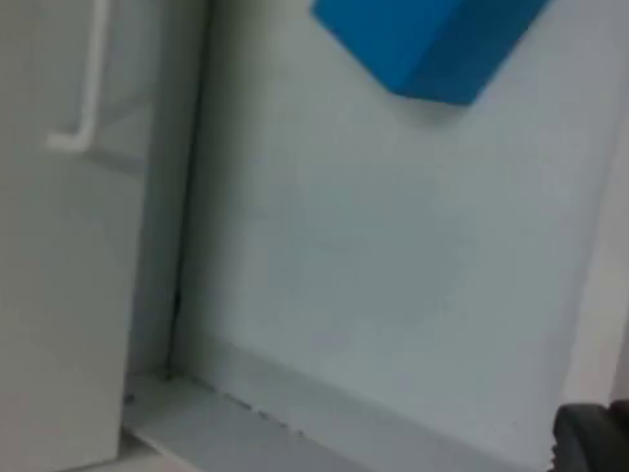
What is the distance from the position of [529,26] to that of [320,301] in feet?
0.465

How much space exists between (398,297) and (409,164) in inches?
2.11

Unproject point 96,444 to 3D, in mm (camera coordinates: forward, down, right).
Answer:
(309, 81, -85)

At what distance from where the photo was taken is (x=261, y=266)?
373mm

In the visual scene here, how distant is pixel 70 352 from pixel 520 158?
0.580 ft

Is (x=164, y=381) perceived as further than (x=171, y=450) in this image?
Yes

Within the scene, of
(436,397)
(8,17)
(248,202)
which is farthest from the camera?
(248,202)

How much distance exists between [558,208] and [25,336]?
0.622ft

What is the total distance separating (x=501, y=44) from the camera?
0.894 feet

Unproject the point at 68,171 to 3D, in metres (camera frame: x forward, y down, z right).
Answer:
(0.276, -0.022, -0.086)

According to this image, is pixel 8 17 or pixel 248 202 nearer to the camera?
pixel 8 17

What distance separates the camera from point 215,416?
354 mm

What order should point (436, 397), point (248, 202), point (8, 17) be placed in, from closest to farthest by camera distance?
point (8, 17) → point (436, 397) → point (248, 202)

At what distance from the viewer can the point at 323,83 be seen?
343 millimetres

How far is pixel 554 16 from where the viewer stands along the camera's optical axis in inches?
10.71

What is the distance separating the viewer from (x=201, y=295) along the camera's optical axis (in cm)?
40.5

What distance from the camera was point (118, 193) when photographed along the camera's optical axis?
0.290m

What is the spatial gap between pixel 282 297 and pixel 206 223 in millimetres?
64

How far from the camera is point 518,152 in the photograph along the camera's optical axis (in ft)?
0.925

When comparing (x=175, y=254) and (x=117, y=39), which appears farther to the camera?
(x=175, y=254)

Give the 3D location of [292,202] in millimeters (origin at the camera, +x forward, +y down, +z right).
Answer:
(358, -15, -10)

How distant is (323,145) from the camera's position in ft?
1.129

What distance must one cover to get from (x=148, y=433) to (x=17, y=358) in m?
0.070
